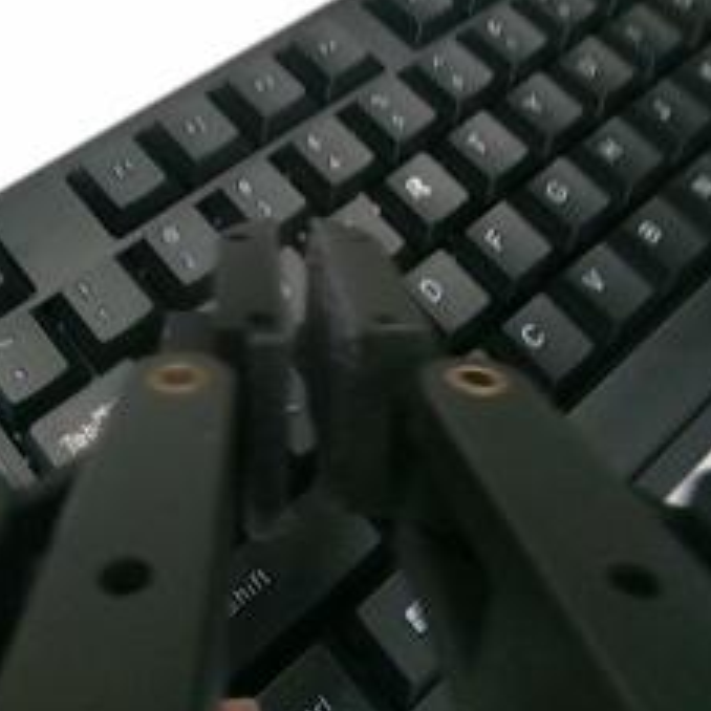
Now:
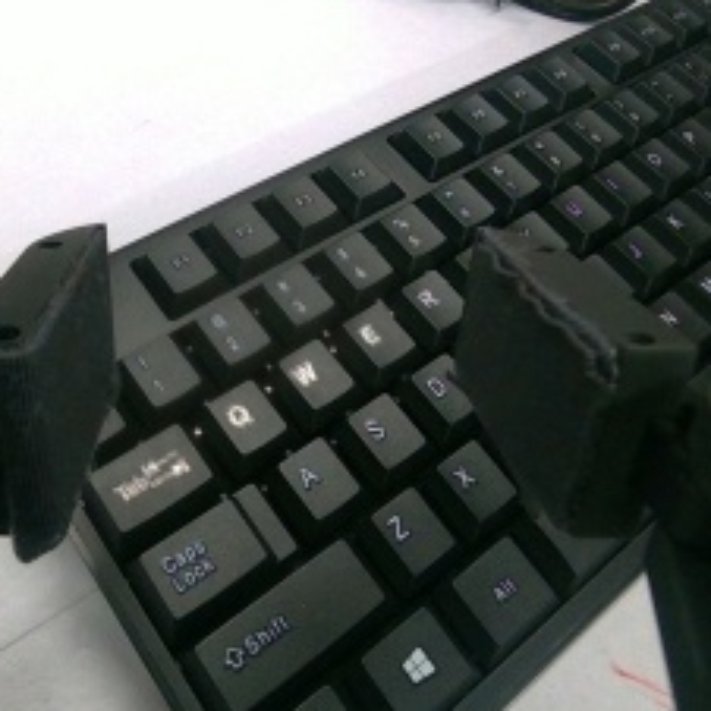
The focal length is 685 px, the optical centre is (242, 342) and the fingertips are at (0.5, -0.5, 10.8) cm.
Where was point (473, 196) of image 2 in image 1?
[466, 62]
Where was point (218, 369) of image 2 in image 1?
[173, 290]
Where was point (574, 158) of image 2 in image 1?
[586, 6]
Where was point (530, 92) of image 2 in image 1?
out of view
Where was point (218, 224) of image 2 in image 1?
[166, 123]
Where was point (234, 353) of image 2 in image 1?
[190, 272]
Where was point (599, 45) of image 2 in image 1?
out of view
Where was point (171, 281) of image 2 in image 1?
[114, 194]
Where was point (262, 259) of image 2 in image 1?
[219, 158]
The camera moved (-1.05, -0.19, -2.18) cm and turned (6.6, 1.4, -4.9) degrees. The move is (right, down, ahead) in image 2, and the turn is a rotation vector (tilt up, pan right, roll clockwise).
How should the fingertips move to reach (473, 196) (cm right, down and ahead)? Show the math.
In image 1: (466, 62)
Lens distortion: small
Without the rotation = (466, 62) rotated by (-6.6, -1.4, 4.9) degrees = (458, 170)
Disparity in y = 170 - 196 = -26 px
Pixels from centre = 170 - 342 = -172 px
Depth = (focal length · move down - pixels from centre · move ahead) / disparity = (685 · (-0.19) - (-172) · (-2.18)) / (-26) = (-130.15 - 374.96) / (-26) = -505.11 / (-26) = 19.4 cm
Right of the camera = (x - centre x) · depth / focal length = (473 - 242) · 19.4 / 685 = 6.5 cm
Down from the camera = (y - centre y) · depth / focal length = (196 - 342) · 19.4 / 685 = -4.1 cm
From the fingertips = (right, down, depth) - fingertips = (6.5, -4.1, 19.4) - (0.5, -0.5, 10.8) = (6.0, -3.6, 8.6) cm
Is that point where the fingertips would close? no
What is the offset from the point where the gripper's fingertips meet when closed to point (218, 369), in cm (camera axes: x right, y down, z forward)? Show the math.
In image 1: (173, 290)
Lens distortion: small
Without the rotation = (173, 290) rotated by (-6.6, -1.4, 4.9) degrees = (158, 362)
Disparity in x = 158 - 218 = -60 px
Pixels from centre = 158 - 242 = -84 px
Depth = (focal length · move right - pixels from centre · move ahead) / disparity = (685 · (-1.05) - (-84) · (-2.18)) / (-60) = (-719.25 - 183.12) / (-60) = -902.37 / (-60) = 15.0 cm
Right of the camera = (x - centre x) · depth / focal length = (218 - 242) · 15.0 / 685 = -0.5 cm
Down from the camera = (y - centre y) · depth / focal length = (369 - 342) · 15.0 / 685 = 0.6 cm
From the fingertips = (right, down, depth) - fingertips = (-0.5, 0.6, 15.0) - (0.5, -0.5, 10.8) = (-1.0, 1.1, 4.2) cm
Is that point where the fingertips would close? no
